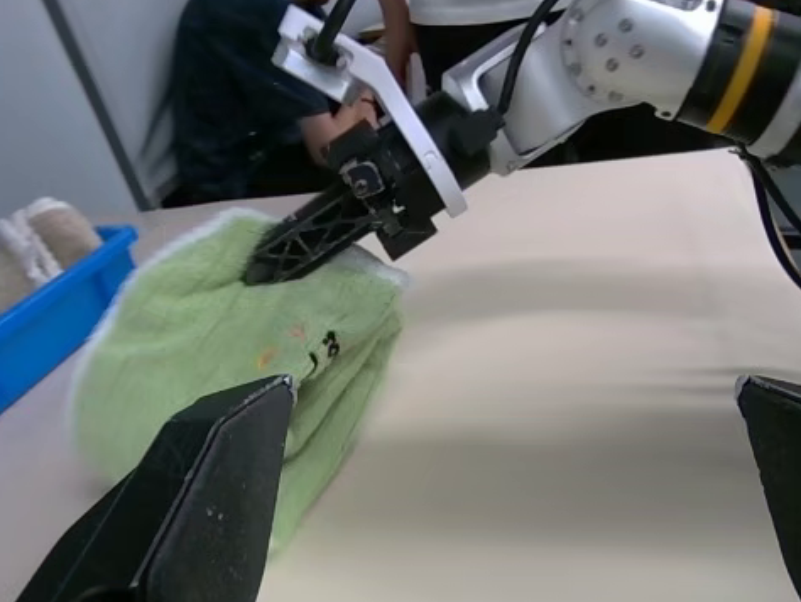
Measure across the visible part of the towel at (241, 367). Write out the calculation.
Physical size: about 13.8 cm
Endpoints: (110, 307), (360, 423)
Apparent size = sqrt((360 - 110)^2 + (423 - 307)^2) = 276 px
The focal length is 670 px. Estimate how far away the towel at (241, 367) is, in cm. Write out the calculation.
Depth = focal length * physical size / apparent size = 670 * 13.8 / 276 = 33.5 cm
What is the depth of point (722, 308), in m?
0.408
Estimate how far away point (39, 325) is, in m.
0.502
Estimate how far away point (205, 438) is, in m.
0.074
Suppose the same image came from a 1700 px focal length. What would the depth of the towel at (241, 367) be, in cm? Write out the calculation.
Depth = focal length * physical size / apparent size = 1700 * 13.8 / 276 = 85.0 cm
